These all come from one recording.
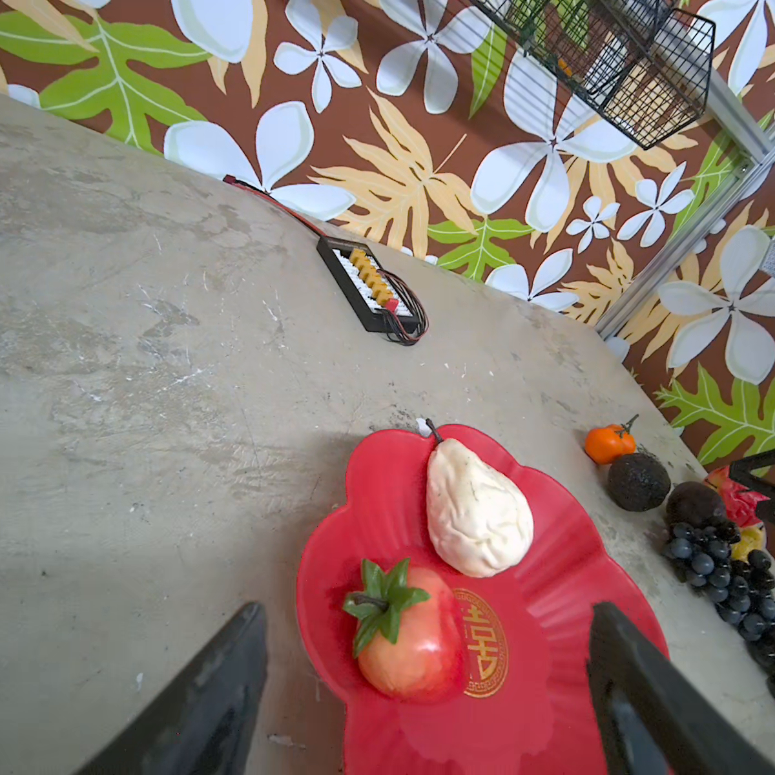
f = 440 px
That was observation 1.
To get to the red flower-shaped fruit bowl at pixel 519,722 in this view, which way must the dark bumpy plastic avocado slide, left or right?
left
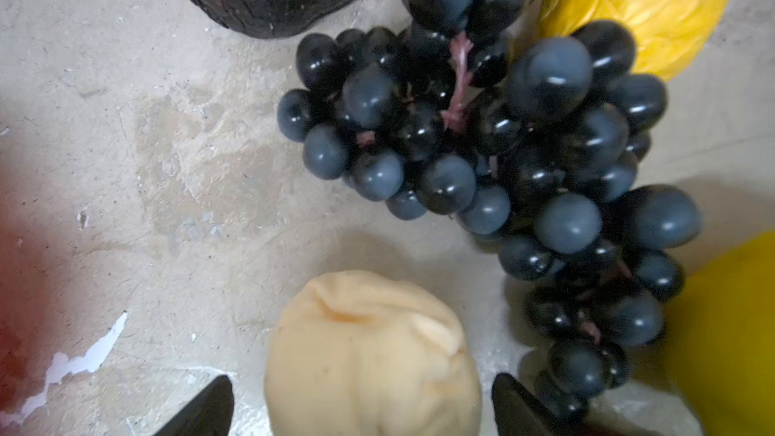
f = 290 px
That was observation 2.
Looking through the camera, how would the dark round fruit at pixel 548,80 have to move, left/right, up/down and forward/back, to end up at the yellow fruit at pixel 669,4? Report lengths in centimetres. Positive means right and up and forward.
(+5.0, +3.1, +2.1)
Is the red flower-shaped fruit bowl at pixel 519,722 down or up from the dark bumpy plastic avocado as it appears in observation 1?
down
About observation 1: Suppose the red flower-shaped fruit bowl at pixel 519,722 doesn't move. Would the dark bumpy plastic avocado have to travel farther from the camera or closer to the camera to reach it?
closer
